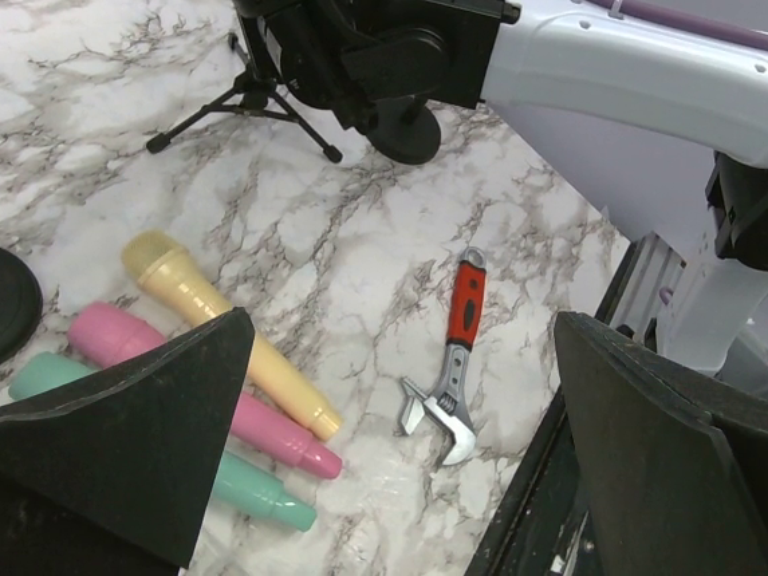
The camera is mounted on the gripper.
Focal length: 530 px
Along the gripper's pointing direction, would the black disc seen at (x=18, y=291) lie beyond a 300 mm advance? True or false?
false
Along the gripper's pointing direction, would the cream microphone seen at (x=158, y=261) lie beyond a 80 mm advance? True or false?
true
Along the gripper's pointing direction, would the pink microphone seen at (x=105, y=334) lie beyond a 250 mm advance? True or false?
false
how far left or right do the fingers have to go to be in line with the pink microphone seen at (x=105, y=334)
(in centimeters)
Maybe 23.3 cm to the left.
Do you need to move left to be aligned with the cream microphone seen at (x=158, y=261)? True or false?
true
